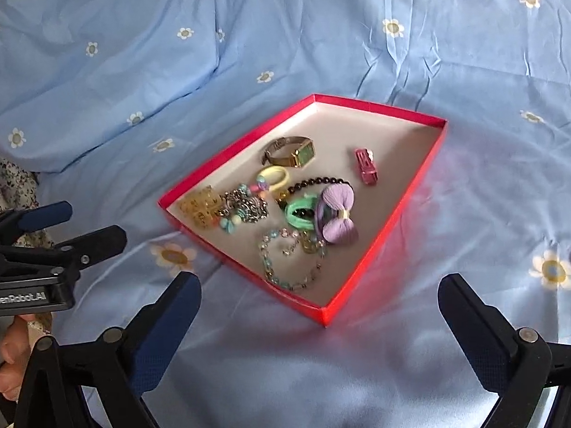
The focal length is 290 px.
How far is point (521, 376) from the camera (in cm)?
4.5
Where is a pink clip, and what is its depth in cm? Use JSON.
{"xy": [369, 176], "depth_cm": 28.5}
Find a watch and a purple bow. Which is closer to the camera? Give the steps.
Watch: pixel (302, 155), depth ≈ 32.4 cm
Purple bow: pixel (338, 197), depth ≈ 22.8 cm
Comparison: 22.8 < 32.4
Closer: purple bow
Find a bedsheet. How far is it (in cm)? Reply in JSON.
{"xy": [109, 82], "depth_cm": 55.7}
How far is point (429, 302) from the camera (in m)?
0.168
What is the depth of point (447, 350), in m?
0.135
